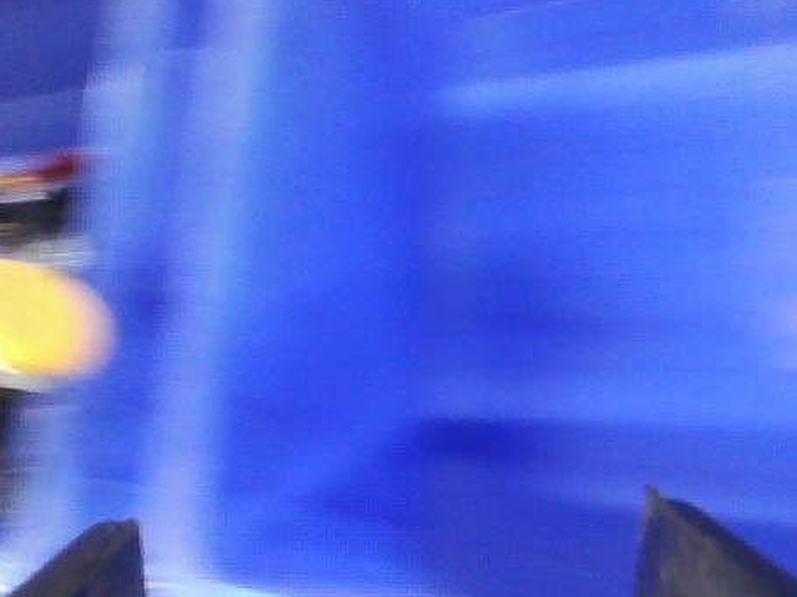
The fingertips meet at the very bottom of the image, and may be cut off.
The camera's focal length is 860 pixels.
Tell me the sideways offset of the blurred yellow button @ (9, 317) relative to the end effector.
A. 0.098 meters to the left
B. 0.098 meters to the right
A
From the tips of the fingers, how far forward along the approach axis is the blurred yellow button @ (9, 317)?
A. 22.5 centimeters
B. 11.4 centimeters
B
